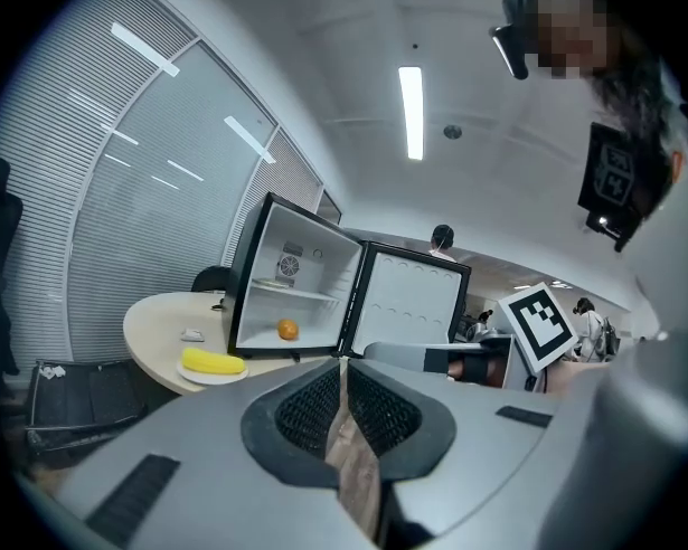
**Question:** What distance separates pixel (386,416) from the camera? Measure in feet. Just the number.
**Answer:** 0.2

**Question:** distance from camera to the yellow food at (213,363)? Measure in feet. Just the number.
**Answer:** 1.0

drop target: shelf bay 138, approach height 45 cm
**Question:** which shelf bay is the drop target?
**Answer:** The drop target is shelf bay 138.

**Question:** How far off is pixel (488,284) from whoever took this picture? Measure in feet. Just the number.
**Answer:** 10.1

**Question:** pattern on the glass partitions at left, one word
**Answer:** Stripes

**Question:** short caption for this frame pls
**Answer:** Gripper facing an open mini fridge

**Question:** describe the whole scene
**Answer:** A gripper points at a small black fridge standing open on a light table, with an orange round fruit inside and a long yellow item on a plate beside it. Glass partitions with blinds line the left side of the room, and a few people are in the background. A black and white marker is mounted on a block to the right.

